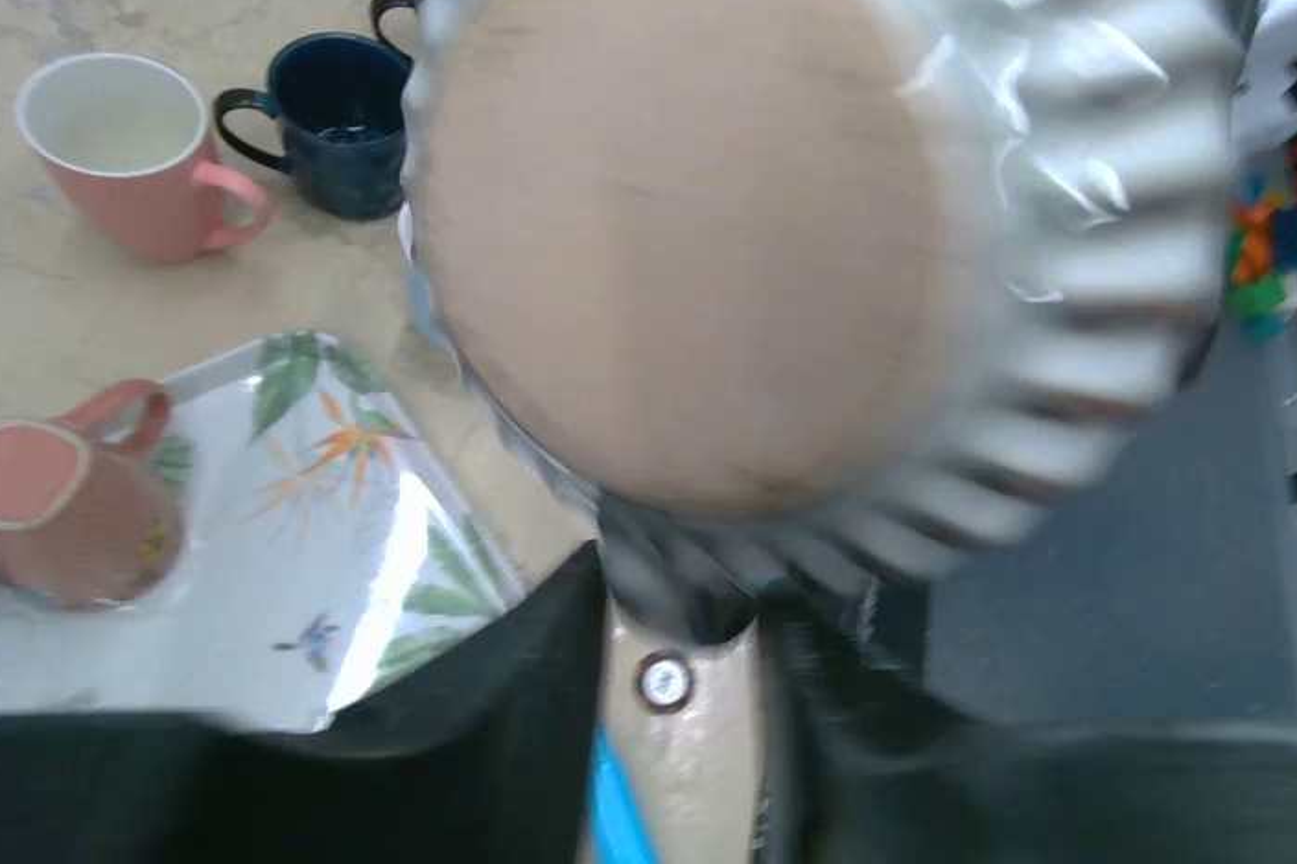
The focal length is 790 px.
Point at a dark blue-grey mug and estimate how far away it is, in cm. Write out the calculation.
Location: (338, 76)
Endpoints: (305, 199), (314, 35)
Apparent size = √((314 − 305)² + (199 − 35)²) = 164 px
True size ≈ 10.2 cm
Distance from the camera = focal length × true size ÷ apparent size = 790 × 10.2 ÷ 164 = 49.1 cm
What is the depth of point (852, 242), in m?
0.087
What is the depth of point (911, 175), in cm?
8.4
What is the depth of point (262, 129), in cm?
55.2
